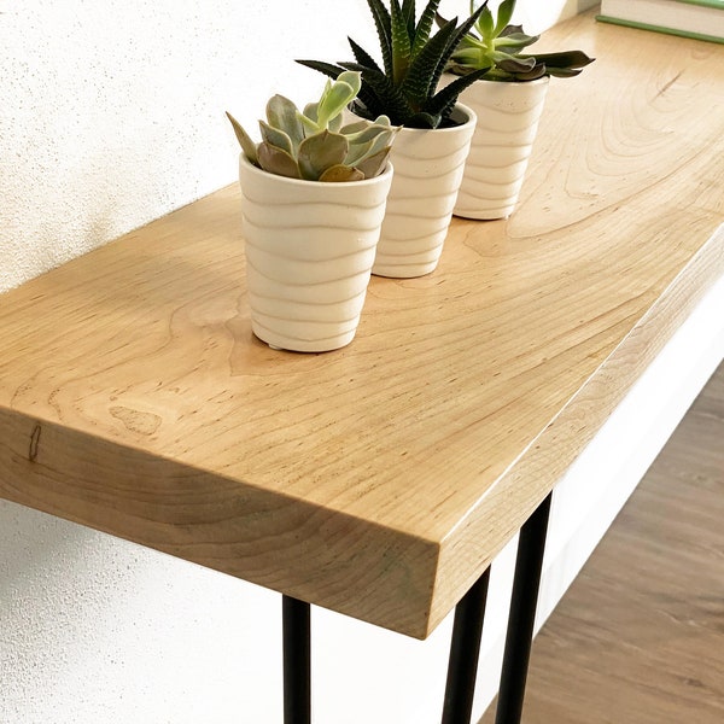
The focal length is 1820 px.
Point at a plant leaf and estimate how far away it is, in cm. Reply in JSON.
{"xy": [426, 66], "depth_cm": 83.1}
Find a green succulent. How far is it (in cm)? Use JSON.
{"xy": [320, 138], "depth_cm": 74.6}
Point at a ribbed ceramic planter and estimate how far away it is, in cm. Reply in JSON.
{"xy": [309, 256], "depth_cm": 76.5}
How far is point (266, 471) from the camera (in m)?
0.694
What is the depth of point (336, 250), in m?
0.767
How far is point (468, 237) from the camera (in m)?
0.946
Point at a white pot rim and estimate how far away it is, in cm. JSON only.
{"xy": [308, 182], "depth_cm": 75.1}
